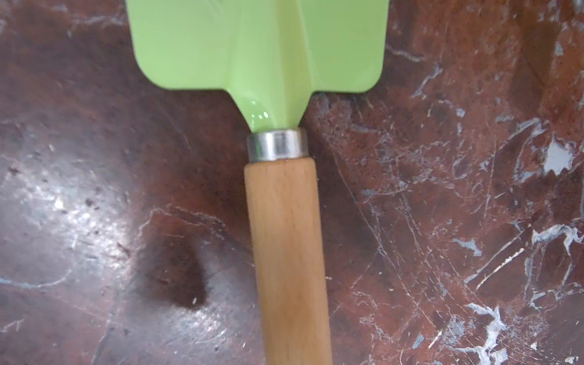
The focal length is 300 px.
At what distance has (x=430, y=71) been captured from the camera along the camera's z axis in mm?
112

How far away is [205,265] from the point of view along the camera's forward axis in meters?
0.11

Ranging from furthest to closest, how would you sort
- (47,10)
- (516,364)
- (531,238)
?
(516,364) > (531,238) > (47,10)

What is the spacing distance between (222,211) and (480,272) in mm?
133

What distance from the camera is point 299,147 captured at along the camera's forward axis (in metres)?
0.09

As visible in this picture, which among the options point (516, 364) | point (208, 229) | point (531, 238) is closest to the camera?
point (208, 229)

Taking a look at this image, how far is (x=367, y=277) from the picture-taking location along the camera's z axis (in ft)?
0.42

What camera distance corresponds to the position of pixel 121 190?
0.306ft

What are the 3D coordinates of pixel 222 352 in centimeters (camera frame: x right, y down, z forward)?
(-2.8, 6.5, 11.8)

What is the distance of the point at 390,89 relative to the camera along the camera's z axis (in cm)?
11.0

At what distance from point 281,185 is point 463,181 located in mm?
89

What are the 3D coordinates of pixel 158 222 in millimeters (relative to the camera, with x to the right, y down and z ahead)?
(-44, 13, 99)

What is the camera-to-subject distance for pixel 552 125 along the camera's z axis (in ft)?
0.45

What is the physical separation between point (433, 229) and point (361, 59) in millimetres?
77

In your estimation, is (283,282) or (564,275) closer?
(283,282)

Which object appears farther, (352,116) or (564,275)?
(564,275)

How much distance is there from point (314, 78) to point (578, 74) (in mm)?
123

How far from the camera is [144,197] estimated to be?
9.6 cm

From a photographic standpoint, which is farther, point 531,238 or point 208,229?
point 531,238

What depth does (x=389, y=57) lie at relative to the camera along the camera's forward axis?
0.351ft

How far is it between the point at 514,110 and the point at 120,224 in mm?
156

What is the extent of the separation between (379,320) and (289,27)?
121 mm

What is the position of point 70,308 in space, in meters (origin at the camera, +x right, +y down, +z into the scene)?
(-0.073, 0.039, 0.097)
